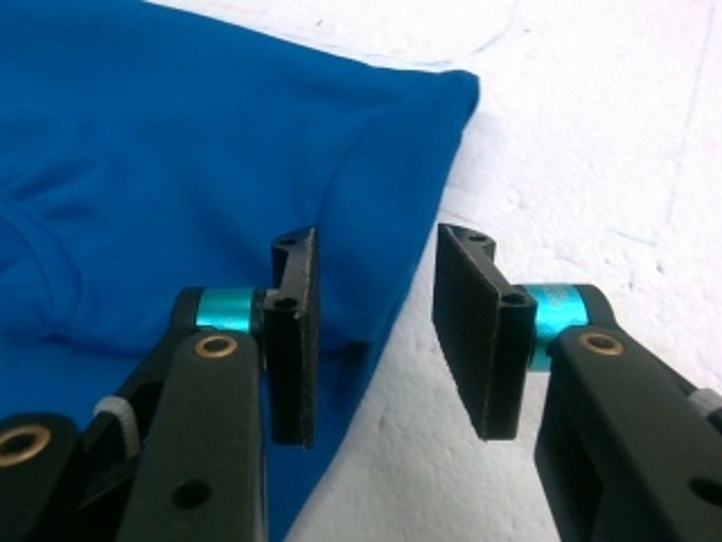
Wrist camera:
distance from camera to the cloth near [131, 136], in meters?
Depth: 0.187 m.

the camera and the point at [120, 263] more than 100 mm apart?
yes

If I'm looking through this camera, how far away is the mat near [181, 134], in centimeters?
About 18.6 cm from the camera.

